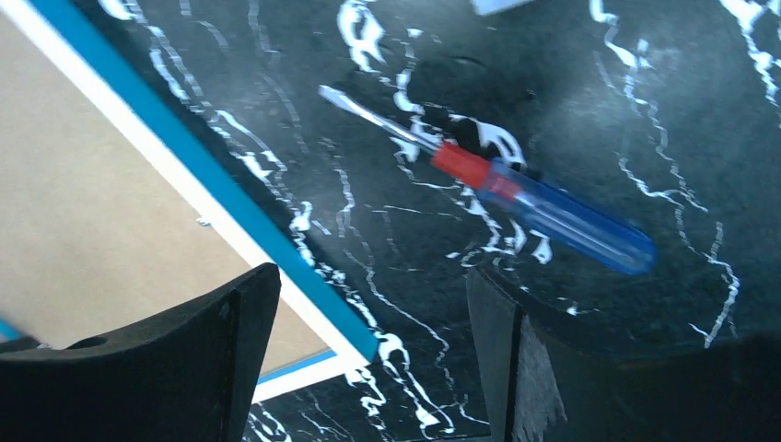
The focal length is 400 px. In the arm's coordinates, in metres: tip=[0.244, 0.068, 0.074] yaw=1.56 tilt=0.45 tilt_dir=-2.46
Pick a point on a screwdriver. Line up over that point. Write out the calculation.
Screwdriver: pixel (543, 207)
Going straight down, the gripper lands at: (410, 199)
Error right in the picture ≈ 0.061 m
Error up in the picture ≈ 0.011 m
Picture right, in the arm's axes = (cos(yaw), sin(yaw)) = (cos(1.56), sin(1.56)) = (0.011, 1.000)
Picture up, in the arm's axes = (-sin(yaw), cos(yaw)) = (-1.000, 0.011)
Move = error right × picture right + error up × picture up = 0.061 × (0.011, 1.000) + 0.011 × (-1.000, 0.011) = (-0.010, 0.061) m
Target = tip + move = (0.244, 0.068) + (-0.010, 0.061) = (0.234, 0.129) m
Distance to move = √((-0.010)² + 0.061²) = 0.062 m
Lined up already (within 0.02 m)? 0.062 ≥ 0.02, so no
